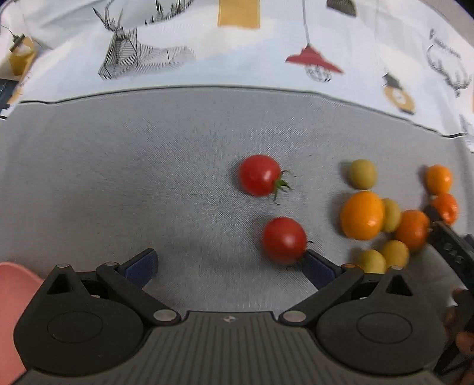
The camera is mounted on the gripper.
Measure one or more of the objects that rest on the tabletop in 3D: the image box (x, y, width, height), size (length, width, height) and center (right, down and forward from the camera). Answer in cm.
red cherry tomato: [263, 217, 44, 48], [3.0, 2.9, 2.0], [3.2, 3.4, 14.8] cm
orange cherry tomato: [340, 191, 45, 49], [3.6, 3.5, 2.7], [9.7, 1.9, 15.5] cm
green olive: [382, 198, 19, 35], [2.9, 2.1, 2.0], [13.3, 2.2, 16.1] cm
red cherry tomato: [239, 155, 52, 45], [3.3, 2.8, 2.0], [1.8, -1.0, 16.3] cm

